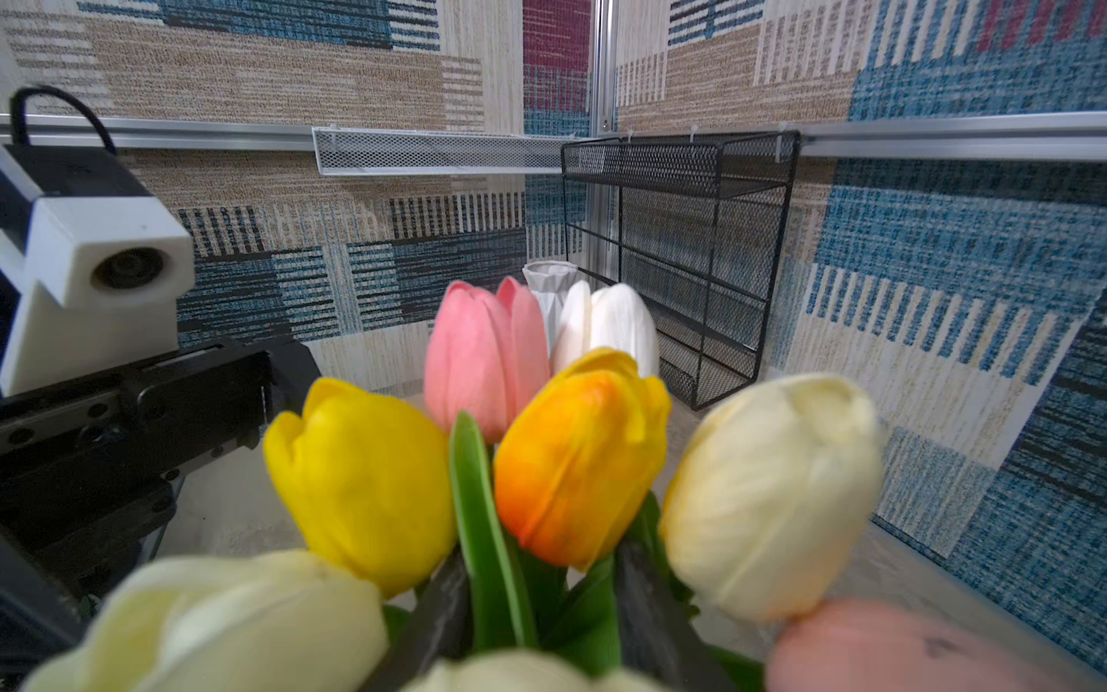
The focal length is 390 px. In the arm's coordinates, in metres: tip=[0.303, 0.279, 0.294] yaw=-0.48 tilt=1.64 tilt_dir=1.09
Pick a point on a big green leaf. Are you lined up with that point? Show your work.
Big green leaf: at (501, 604)
Spot straight below the gripper: (543, 564)
Offset right in the picture ≈ -0.008 m
Offset up in the picture ≈ -0.014 m
Picture right, in the arm's axes = (cos(yaw), sin(yaw)) = (cos(-0.48), sin(-0.48)) = (0.887, -0.462)
Picture up, in the arm's axes = (-sin(yaw), cos(yaw)) = (0.462, 0.887)
Move = offset right × picture right + offset up × picture up = -0.008 × (0.887, -0.462) + (-0.014) × (0.462, 0.887) = (-0.014, -0.009) m
New position = tip + move = (0.303, 0.279) + (-0.014, -0.009) = (0.289, 0.270) m
Distance to move = √((-0.014)² + (-0.009)²) = 0.017 m
Lined up (within 0.02 m)? 0.017 < 0.02, so yes
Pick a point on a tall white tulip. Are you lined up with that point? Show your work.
Tall white tulip: at (605, 318)
Spot straight below the gripper: (543, 564)
Offset right in the picture ≈ 0.019 m
Offset up in the picture ≈ 0.044 m
Picture right, in the arm's axes = (cos(yaw), sin(yaw)) = (cos(-0.48), sin(-0.48)) = (0.887, -0.462)
Picture up, in the arm's axes = (-sin(yaw), cos(yaw)) = (0.462, 0.887)
Move = offset right × picture right + offset up × picture up = 0.019 × (0.887, -0.462) + 0.044 × (0.462, 0.887) = (0.037, 0.030) m
New position = tip + move = (0.303, 0.279) + (0.037, 0.030) = (0.340, 0.309) m
Distance to move = √(0.037² + 0.030²) = 0.048 m
Lined up (within 0.02 m)? 0.048 ≥ 0.02, so no
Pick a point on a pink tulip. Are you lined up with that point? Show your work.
Pink tulip: at (486, 376)
Spot straight below the gripper: (543, 564)
Offset right in the picture ≈ -0.014 m
Offset up in the picture ≈ 0.021 m
Picture right, in the arm's axes = (cos(yaw), sin(yaw)) = (cos(-0.48), sin(-0.48)) = (0.887, -0.462)
Picture up, in the arm's axes = (-sin(yaw), cos(yaw)) = (0.462, 0.887)
Move = offset right × picture right + offset up × picture up = -0.014 × (0.887, -0.462) + 0.021 × (0.462, 0.887) = (-0.003, 0.025) m
New position = tip + move = (0.303, 0.279) + (-0.003, 0.025) = (0.300, 0.304) m
Distance to move = √((-0.003)² + 0.025²) = 0.025 m
Lined up (within 0.02 m)? 0.025 ≥ 0.02, so no
